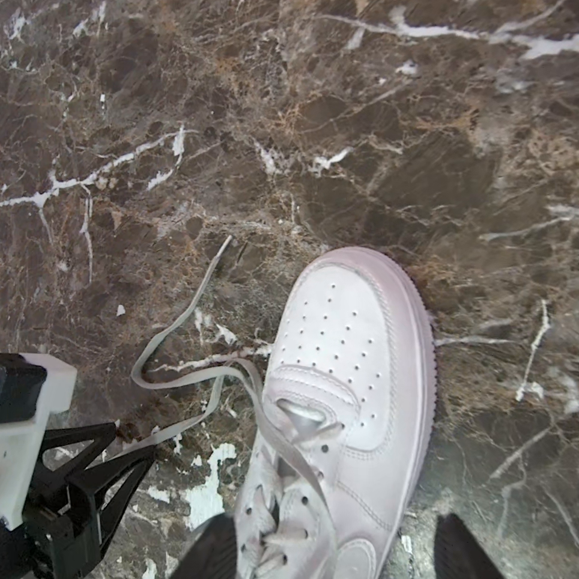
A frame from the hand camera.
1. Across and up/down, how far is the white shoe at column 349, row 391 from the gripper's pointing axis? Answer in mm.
10 right, 41 down
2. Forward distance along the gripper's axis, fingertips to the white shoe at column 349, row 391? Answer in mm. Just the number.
104
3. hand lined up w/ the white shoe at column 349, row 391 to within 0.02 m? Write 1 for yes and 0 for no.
0
